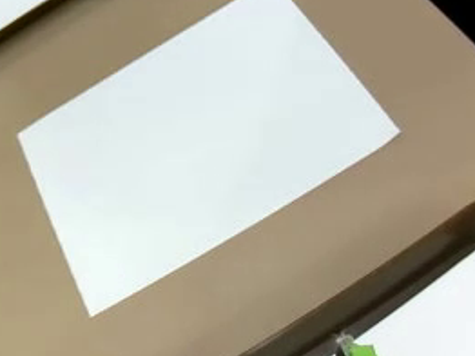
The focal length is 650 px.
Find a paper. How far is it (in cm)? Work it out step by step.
Position in the image: (242, 111)
Edge pixels: (54, 229), (335, 56)
Size in the image = √((335 - 54)² + (229 - 56)²) = 330 px
Physical size ≈ 29.4 cm
Depth = focal length × physical size / size in the image = 650 × 29.4 / 330 = 57.9 cm
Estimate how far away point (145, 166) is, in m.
0.576
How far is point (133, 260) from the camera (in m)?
0.539
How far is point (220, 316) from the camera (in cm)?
49.4
